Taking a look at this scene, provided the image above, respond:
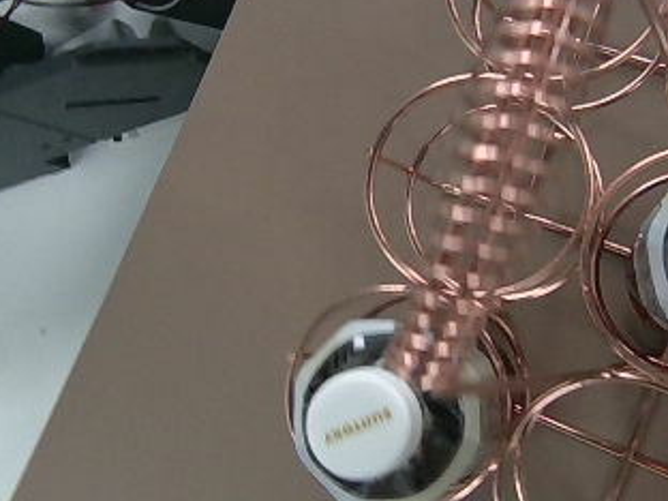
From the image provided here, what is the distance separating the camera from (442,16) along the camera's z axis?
1.598ft

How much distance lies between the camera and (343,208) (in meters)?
0.502

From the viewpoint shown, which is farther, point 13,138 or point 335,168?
point 13,138

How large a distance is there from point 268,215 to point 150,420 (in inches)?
4.98

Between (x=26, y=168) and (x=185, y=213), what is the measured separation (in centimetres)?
17.0

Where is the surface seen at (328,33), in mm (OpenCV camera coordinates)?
(-3, -111, 506)

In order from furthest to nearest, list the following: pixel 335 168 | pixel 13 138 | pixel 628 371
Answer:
1. pixel 13 138
2. pixel 335 168
3. pixel 628 371

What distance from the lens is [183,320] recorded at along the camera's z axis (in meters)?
0.532

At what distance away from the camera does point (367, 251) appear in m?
0.498

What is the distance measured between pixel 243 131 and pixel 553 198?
0.165m

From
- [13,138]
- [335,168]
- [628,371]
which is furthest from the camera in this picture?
[13,138]

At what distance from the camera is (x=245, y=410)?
51.8cm

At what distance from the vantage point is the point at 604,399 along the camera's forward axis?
1.501 feet

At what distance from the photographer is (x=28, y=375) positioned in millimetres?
680

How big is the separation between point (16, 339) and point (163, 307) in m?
0.195

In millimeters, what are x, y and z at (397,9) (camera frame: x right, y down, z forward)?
(32, -121, 494)

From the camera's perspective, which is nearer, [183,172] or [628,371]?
[628,371]

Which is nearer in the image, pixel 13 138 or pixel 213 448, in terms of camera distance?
pixel 213 448

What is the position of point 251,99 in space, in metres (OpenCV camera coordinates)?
(-0.043, -0.079, 0.521)

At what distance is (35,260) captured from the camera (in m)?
0.681

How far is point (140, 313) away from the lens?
540 millimetres

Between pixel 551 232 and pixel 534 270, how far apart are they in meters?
0.020

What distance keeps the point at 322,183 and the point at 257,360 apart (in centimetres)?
9.7
